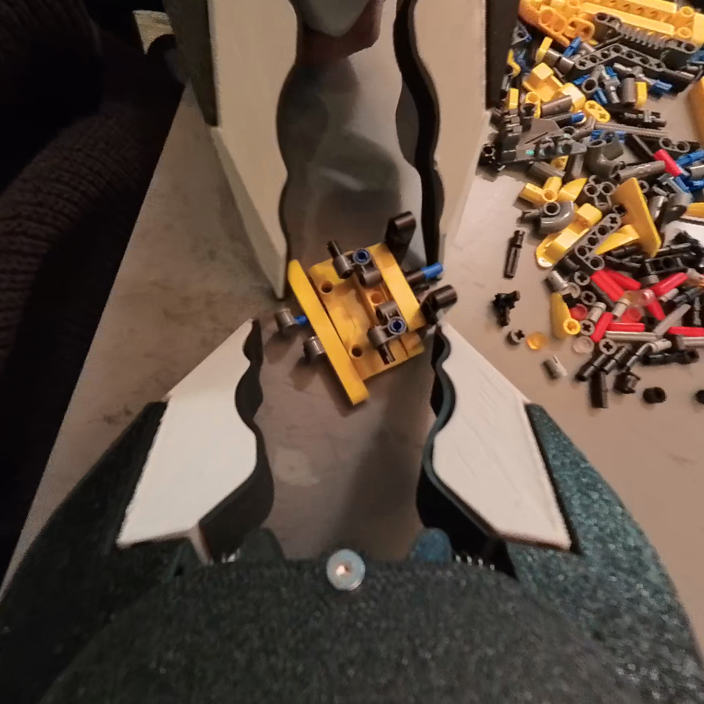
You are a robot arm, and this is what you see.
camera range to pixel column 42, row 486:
13.6cm
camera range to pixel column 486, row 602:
4.8cm
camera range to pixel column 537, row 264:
16.5cm
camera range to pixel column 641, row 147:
17.8cm
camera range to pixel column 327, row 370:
15.1cm
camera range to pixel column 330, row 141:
17.7cm
